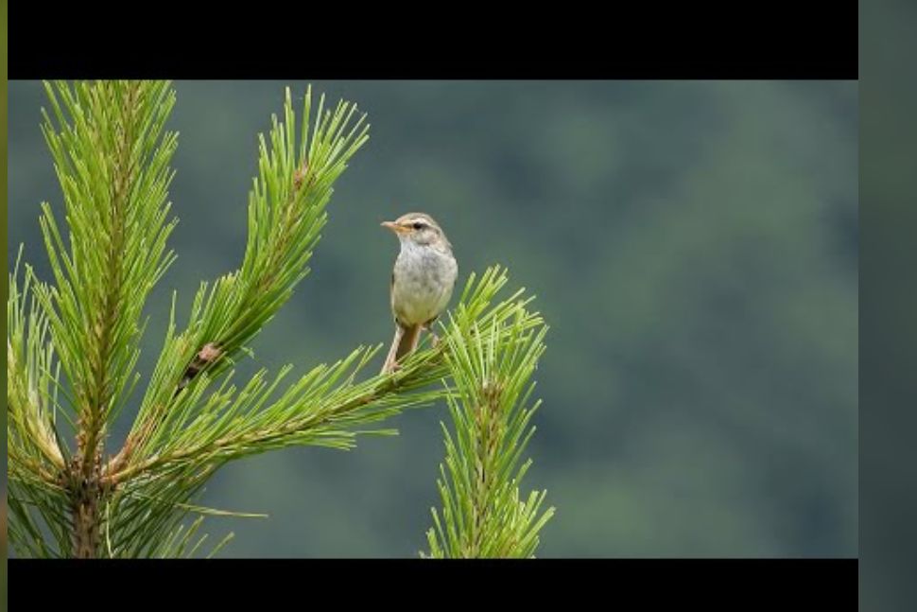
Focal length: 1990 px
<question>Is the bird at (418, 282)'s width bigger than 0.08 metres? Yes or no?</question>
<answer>No</answer>
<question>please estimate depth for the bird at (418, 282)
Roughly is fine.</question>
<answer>1.6 metres</answer>
